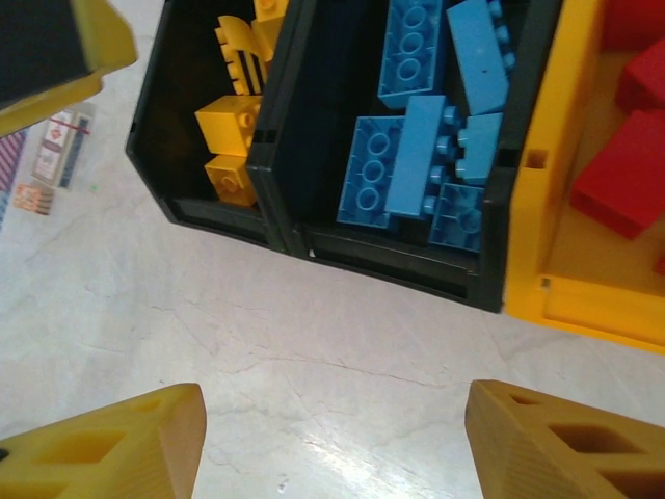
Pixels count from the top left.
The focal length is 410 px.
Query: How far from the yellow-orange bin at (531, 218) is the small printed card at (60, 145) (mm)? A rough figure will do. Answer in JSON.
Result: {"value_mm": 480}
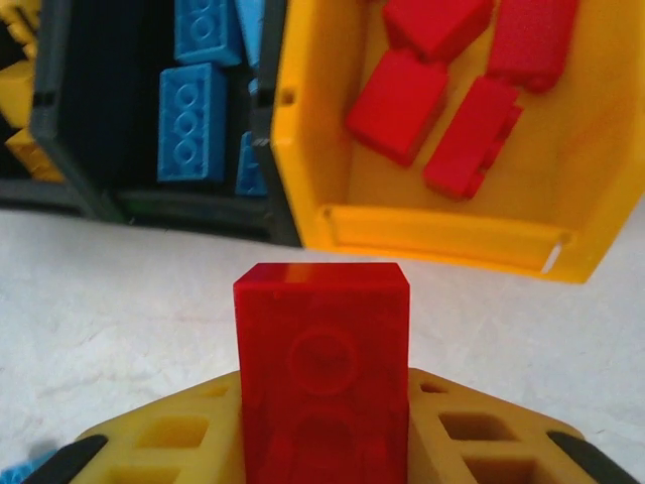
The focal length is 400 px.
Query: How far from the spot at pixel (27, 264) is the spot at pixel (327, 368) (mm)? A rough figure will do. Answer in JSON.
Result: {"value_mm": 315}
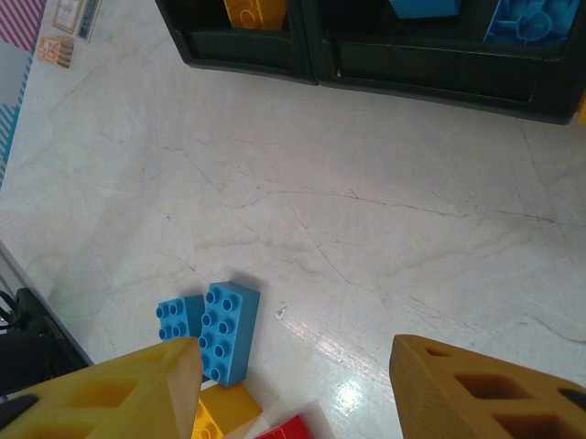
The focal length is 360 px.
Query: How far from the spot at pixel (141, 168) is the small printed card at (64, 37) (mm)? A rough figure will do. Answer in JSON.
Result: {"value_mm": 239}
